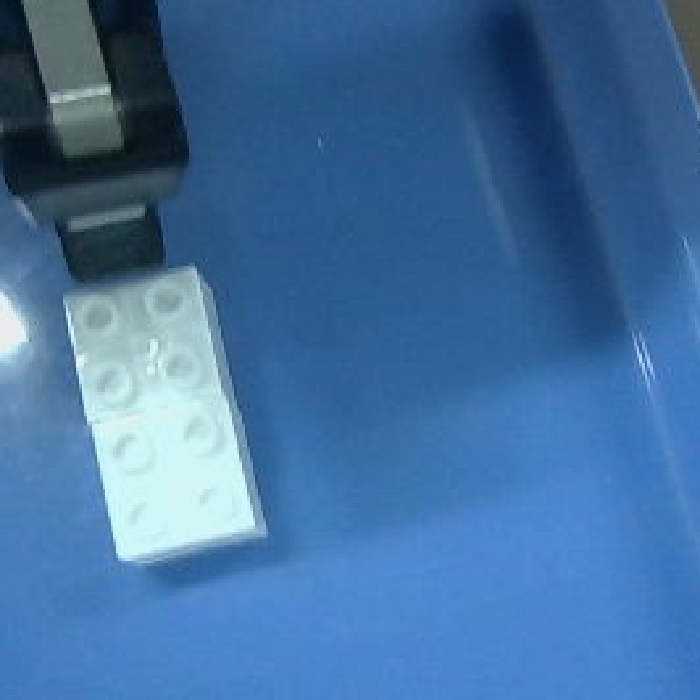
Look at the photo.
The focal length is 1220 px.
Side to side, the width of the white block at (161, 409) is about 3.2cm.
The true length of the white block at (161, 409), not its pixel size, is 6.4cm.
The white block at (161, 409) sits 27.9cm from the camera.
